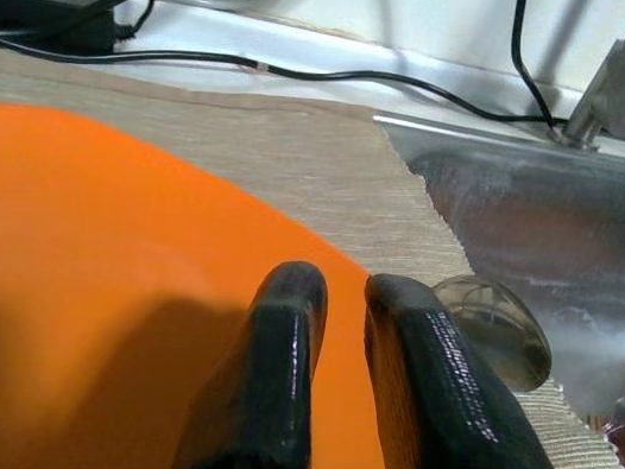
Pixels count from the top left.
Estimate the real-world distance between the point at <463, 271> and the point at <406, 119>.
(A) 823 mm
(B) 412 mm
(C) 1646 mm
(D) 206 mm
(D)

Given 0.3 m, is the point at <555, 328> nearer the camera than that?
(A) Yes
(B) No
(B)

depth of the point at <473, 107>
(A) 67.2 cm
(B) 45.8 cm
(B)

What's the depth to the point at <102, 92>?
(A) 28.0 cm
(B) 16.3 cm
(A)

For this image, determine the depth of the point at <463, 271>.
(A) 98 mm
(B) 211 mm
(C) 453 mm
(B)

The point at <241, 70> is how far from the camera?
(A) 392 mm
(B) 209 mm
(A)

